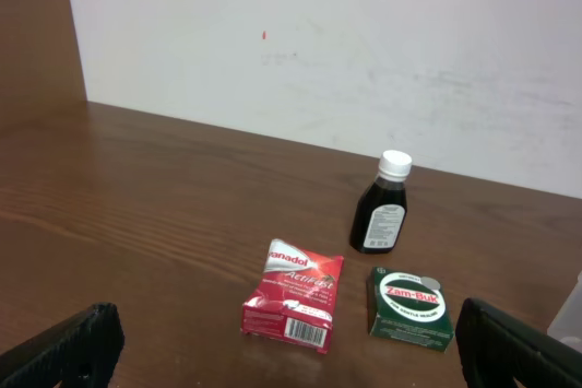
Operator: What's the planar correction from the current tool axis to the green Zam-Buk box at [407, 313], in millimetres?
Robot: 103 right, then 142 down
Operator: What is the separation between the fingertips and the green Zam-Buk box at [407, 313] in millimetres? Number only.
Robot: 227
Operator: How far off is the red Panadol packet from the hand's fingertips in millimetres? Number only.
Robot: 180
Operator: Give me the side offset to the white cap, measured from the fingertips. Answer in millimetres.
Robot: 108 right
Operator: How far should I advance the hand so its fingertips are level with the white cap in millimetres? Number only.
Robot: 244
